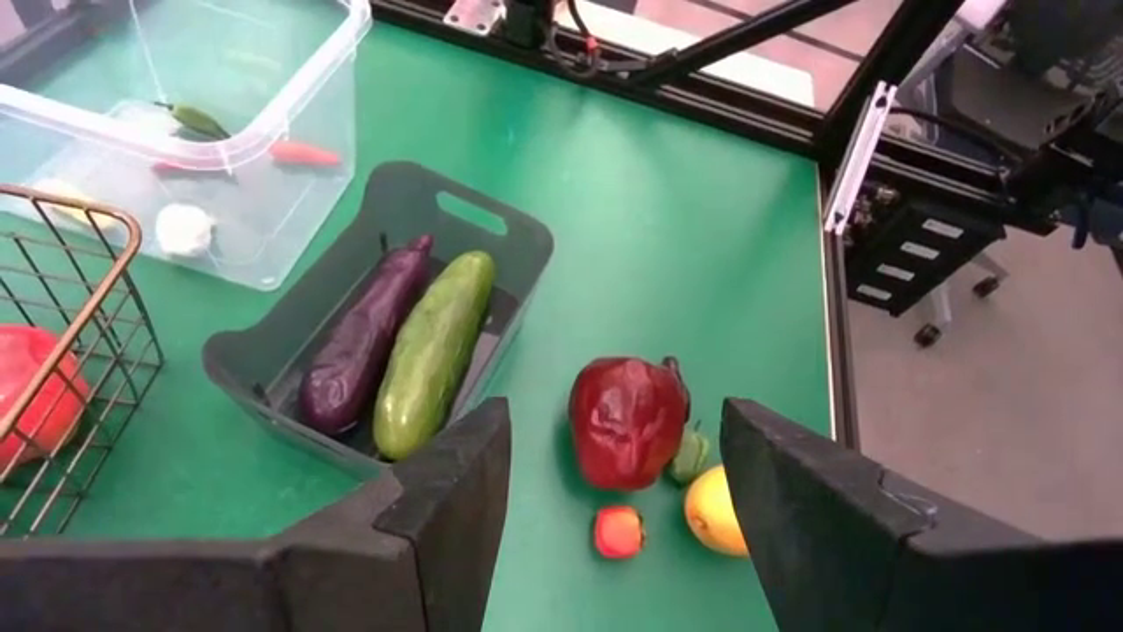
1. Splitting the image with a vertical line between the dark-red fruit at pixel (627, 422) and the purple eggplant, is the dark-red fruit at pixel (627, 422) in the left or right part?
right
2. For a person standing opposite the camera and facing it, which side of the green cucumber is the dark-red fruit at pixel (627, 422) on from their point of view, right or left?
left
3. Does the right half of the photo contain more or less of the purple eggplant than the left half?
less
